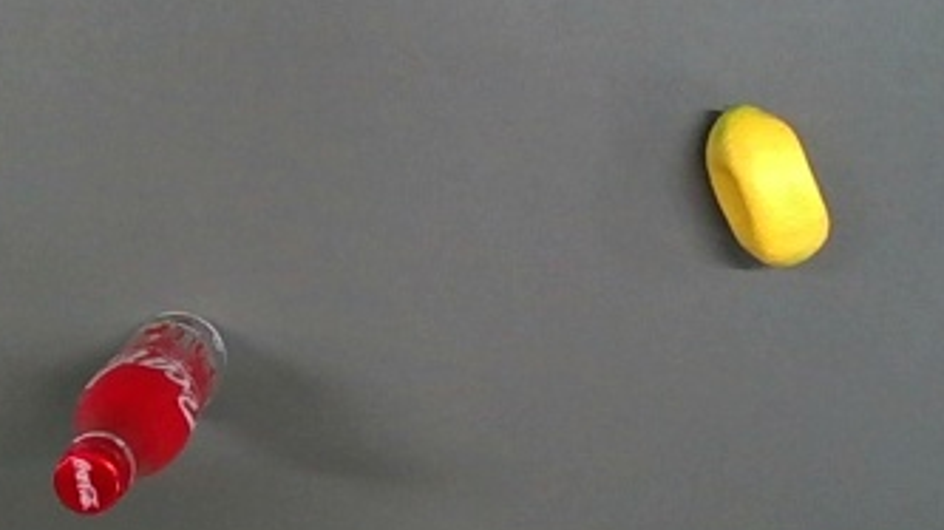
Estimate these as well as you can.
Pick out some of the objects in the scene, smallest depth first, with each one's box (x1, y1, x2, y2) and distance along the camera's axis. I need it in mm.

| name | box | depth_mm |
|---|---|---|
| red Coca-Cola bottle | [54, 312, 227, 516] | 469 |
| yellow mango | [706, 105, 831, 266] | 540 |

